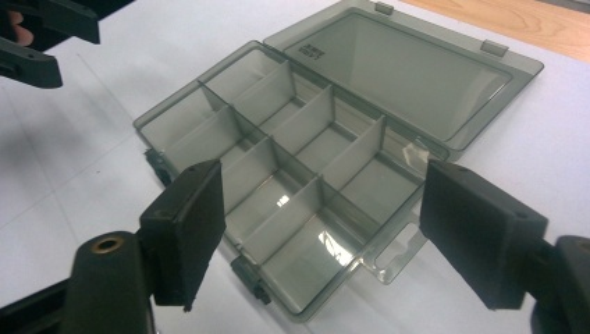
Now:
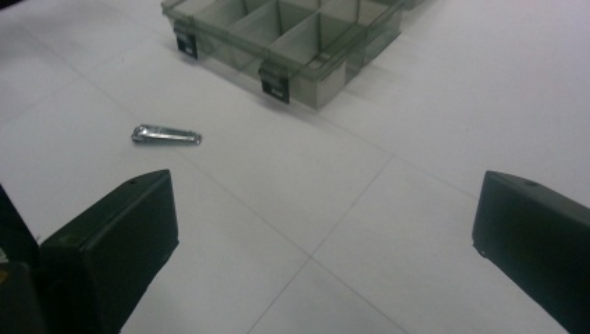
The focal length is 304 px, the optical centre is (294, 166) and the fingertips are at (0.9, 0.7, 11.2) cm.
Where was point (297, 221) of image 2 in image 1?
out of view
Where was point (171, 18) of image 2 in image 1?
[145, 142]
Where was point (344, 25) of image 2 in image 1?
[353, 207]
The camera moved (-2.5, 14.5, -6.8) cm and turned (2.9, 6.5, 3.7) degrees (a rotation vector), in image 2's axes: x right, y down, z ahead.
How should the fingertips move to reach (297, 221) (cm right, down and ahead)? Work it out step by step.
Same point in image 1: out of view, so can't triangulate
Depth: about 19.4 cm
Right of the camera = (x - centre x) * depth / focal length = (297 - 294) * 19.4 / 304 = 0.2 cm
Down from the camera = (y - centre y) * depth / focal length = (221 - 166) * 19.4 / 304 = 3.5 cm
Offset = (right, down, depth) - fingertips = (0.2, 3.5, 19.4) - (0.9, 0.7, 11.2) = (-0.7, 2.8, 8.2) cm
Would the fingertips close on that exact spot? no
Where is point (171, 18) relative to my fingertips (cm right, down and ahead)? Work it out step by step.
Same point in image 1: (145, 142)
Lens distortion: small
With the camera's turn undone = (145, 142) rotated by (-2.9, -6.5, -3.7) degrees = (99, 168)
Parallax in y = 168 - 18 = 150 px
Pixels from centre = 168 - 166 = 2 px
Depth = (focal length * move down - pixels from centre * move ahead) / parallax = (304 * 14.5 - 2 * (-6.8)) / 150 = (4408 - (-13.6)) / 150 = 4421.6 / 150 = 29.5 cm
Right of the camera: about -12.0 cm
Down from the camera: about -14.5 cm
Offset = (right, down, depth) - fingertips = (-12.0, -14.5, 29.5) - (0.9, 0.7, 11.2) = (-12.9, -15.2, 18.3) cm
Would the fingertips close on that exact spot? no
